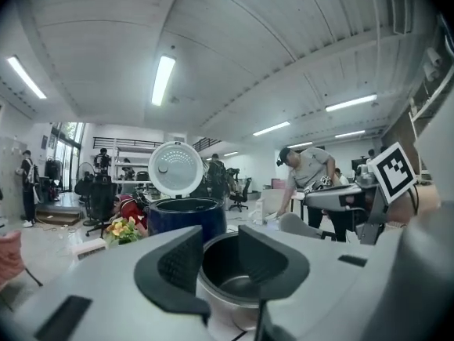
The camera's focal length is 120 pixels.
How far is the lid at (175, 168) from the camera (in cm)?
58.5
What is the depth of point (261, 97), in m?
2.416
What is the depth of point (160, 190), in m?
0.487
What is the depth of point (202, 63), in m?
1.530
